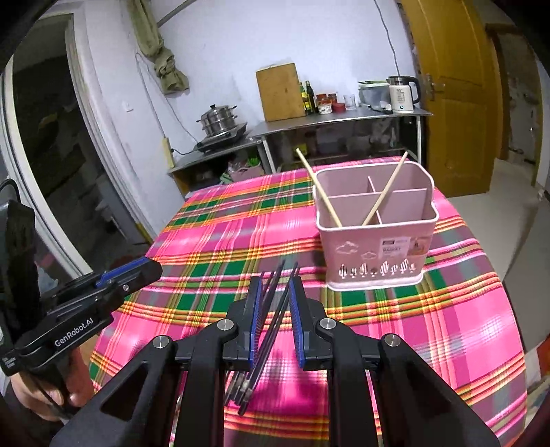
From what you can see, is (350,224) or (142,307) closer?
(350,224)

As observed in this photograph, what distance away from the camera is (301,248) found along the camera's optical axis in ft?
1.212

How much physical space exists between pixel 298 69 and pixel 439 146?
3.854 feet

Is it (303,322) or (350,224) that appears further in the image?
(350,224)

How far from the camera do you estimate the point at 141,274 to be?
14.1cm

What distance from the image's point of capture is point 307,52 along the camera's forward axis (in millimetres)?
1142

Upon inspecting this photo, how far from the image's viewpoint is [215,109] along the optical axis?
1248 mm

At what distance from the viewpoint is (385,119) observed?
124.5 cm

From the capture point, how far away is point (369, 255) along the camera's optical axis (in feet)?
0.769

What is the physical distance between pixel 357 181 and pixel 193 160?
1328 mm

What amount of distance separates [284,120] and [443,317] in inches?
59.82

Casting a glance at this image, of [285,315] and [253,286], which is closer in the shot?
[253,286]

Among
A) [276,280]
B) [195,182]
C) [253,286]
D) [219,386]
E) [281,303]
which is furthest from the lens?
[195,182]

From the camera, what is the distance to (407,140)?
125.8 centimetres

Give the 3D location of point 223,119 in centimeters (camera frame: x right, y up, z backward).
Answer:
(-34.6, 77.5, -129.0)

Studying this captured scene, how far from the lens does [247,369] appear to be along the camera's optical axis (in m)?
0.066

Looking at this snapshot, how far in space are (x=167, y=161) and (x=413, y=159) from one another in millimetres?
1778

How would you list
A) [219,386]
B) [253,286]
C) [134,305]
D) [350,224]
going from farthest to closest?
[134,305] → [350,224] → [253,286] → [219,386]

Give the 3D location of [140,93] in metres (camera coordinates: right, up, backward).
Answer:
(-0.948, 0.979, -1.036)

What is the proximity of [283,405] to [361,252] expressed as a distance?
0.202 m

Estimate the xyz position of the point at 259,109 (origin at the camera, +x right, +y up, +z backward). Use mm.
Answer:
(-119, 971, -1489)

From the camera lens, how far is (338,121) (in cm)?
107.2

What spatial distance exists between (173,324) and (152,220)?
1.231 m
